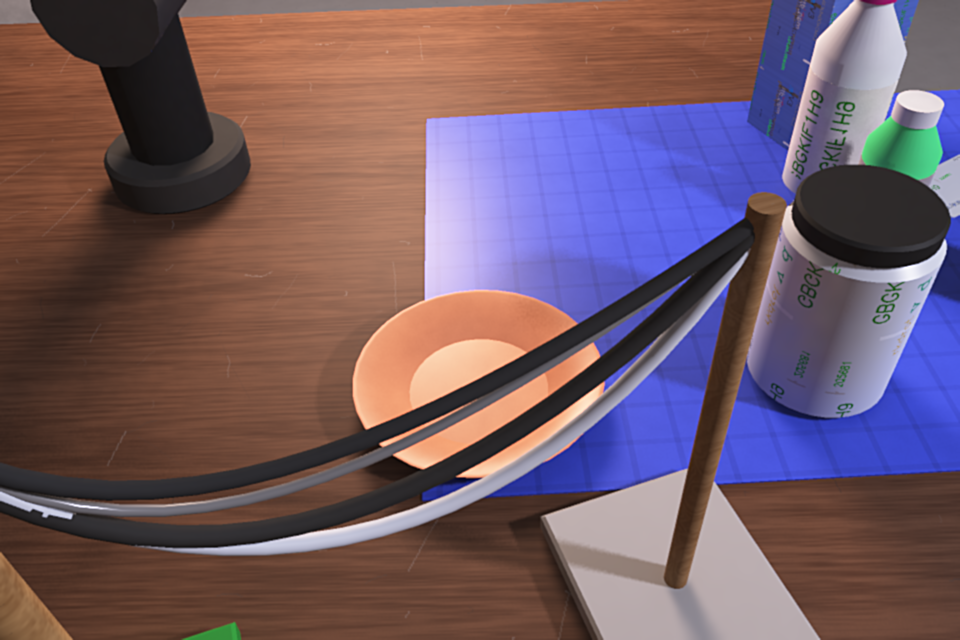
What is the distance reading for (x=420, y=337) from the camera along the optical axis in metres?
0.58

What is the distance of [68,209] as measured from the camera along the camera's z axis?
0.73 metres

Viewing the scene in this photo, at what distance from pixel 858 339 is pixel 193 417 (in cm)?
41.6

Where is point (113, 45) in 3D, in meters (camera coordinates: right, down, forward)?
(-0.272, -0.203, 0.619)

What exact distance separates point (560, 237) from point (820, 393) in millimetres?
243

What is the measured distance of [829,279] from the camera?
456mm

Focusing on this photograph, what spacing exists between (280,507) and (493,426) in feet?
0.46

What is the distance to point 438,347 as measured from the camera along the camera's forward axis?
582 millimetres

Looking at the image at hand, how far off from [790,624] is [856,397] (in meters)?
0.16

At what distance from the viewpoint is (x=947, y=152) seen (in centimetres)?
73.8

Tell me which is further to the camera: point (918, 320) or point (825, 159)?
point (825, 159)

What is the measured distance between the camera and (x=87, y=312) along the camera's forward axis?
24.86 inches

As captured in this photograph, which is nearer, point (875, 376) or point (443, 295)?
point (875, 376)

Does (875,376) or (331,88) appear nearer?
(875,376)

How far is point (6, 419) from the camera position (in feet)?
1.83

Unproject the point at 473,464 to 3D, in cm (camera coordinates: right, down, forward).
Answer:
(-0.2, 5.3, 30.6)

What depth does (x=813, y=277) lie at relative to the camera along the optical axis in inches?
18.24
